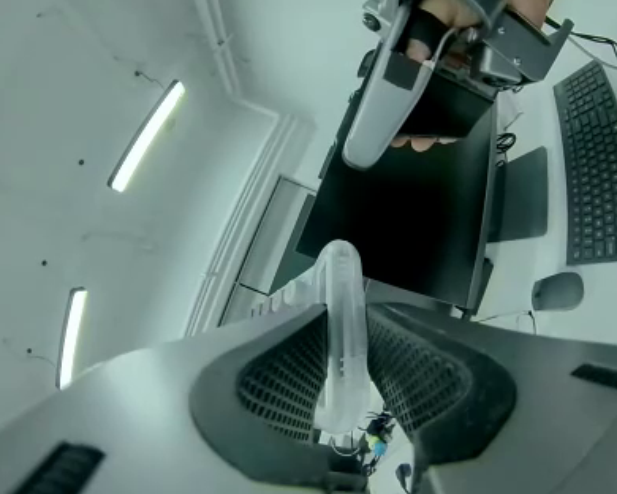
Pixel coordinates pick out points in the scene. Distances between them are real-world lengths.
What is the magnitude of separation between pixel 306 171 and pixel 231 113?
1450 mm

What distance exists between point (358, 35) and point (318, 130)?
1937mm

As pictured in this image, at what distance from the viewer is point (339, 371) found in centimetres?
11.2

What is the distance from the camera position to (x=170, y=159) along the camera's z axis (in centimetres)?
298.7

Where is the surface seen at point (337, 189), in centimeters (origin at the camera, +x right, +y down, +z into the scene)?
(4.6, -9.2, 37.2)

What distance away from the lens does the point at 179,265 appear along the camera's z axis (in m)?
3.174

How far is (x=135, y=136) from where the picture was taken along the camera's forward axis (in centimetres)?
177.0

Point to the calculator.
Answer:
(342,293)

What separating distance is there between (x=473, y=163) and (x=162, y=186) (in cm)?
369.0

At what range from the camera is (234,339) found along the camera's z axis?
0.255 ft

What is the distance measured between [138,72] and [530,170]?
123.76 inches

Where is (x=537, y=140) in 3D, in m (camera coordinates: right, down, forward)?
(0.525, -0.217, 0.361)

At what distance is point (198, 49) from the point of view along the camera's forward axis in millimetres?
2288

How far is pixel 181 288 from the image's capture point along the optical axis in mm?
3192

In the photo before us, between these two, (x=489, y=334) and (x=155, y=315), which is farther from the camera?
(x=155, y=315)

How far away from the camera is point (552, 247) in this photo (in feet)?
1.018

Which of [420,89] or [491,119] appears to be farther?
[491,119]

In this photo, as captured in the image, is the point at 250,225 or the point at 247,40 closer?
the point at 247,40
